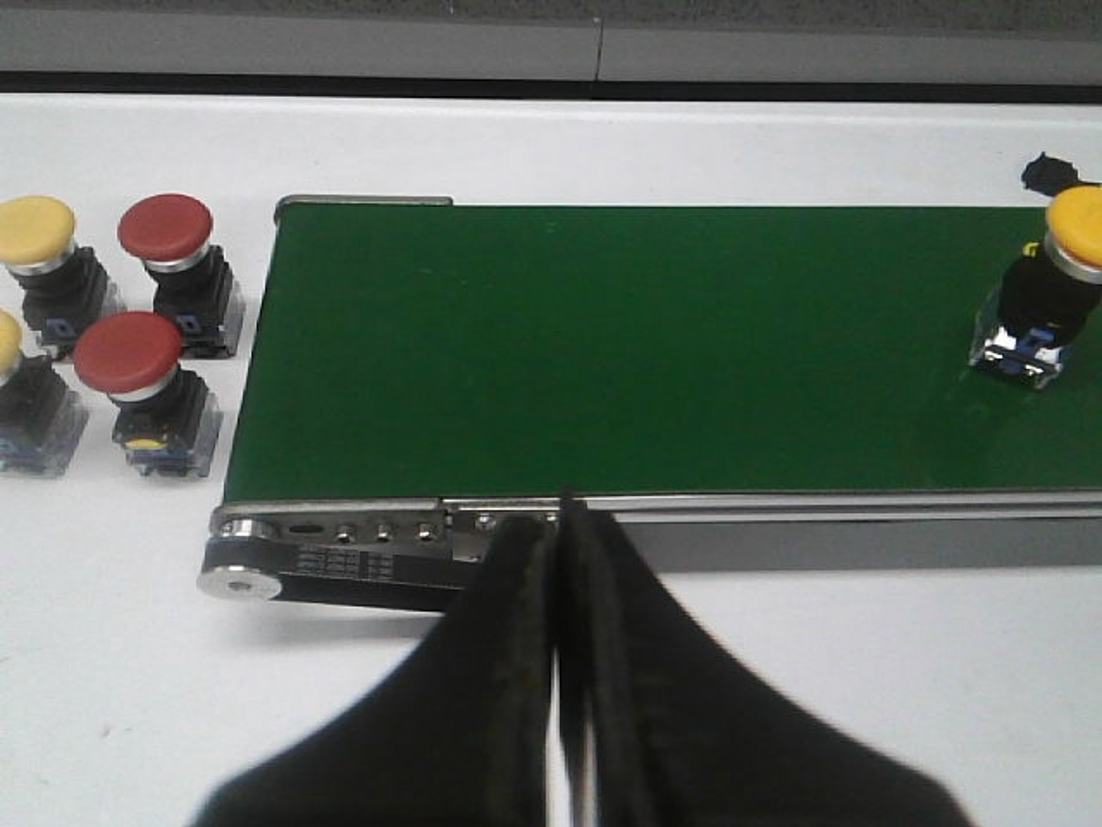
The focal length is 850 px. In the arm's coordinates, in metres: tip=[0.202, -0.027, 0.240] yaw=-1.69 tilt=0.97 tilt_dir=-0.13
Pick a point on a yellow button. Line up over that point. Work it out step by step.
Yellow button: at (37, 223)
Where the gripper would land: below the image
Error right in the image ≈ -0.215 m
Error up in the image ≈ 0.224 m
Image right, in the arm's axes = (cos(yaw), sin(yaw)) = (cos(-1.69), sin(-1.69)) = (-0.119, -0.993)
Image up, in the arm's axes = (-sin(yaw), cos(yaw)) = (0.993, -0.119)
Move = error right × image right + error up × image up = -0.215 × (-0.119, -0.993) + 0.224 × (0.993, -0.119) = (0.248, 0.187) m
Target = tip + move = (0.202, -0.027) + (0.248, 0.187) = (0.450, 0.160) m
Distance to move = √(0.248² + 0.187²) = 0.311 m
Already lined up (within 0.02 m)? 0.311 ≥ 0.02, so no
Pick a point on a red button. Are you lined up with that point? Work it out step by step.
Red button: at (169, 224)
Where the gripper would land: below the image
Error right in the image ≈ -0.159 m
Error up in the image ≈ 0.226 m
Image right, in the arm's axes = (cos(yaw), sin(yaw)) = (cos(-1.69), sin(-1.69)) = (-0.119, -0.993)
Image up, in the arm's axes = (-sin(yaw), cos(yaw)) = (0.993, -0.119)
Move = error right × image right + error up × image up = -0.159 × (-0.119, -0.993) + 0.226 × (0.993, -0.119) = (0.243, 0.131) m
Target = tip + move = (0.202, -0.027) + (0.243, 0.131) = (0.445, 0.104) m
Distance to move = √(0.243² + 0.131²) = 0.276 m
Lined up (within 0.02 m)? 0.276 ≥ 0.02, so no
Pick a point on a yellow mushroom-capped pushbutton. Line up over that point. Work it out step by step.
Yellow mushroom-capped pushbutton: at (9, 328)
Where the gripper would land: below the image
Error right in the image ≈ -0.205 m
Error up in the image ≈ 0.167 m
Image right, in the arm's axes = (cos(yaw), sin(yaw)) = (cos(-1.69), sin(-1.69)) = (-0.119, -0.993)
Image up, in the arm's axes = (-sin(yaw), cos(yaw)) = (0.993, -0.119)
Move = error right × image right + error up × image up = -0.205 × (-0.119, -0.993) + 0.167 × (0.993, -0.119) = (0.190, 0.184) m
Target = tip + move = (0.202, -0.027) + (0.190, 0.184) = (0.392, 0.157) m
Distance to move = √(0.190² + 0.184²) = 0.264 m
Already lined up (within 0.02 m)? 0.264 ≥ 0.02, so no
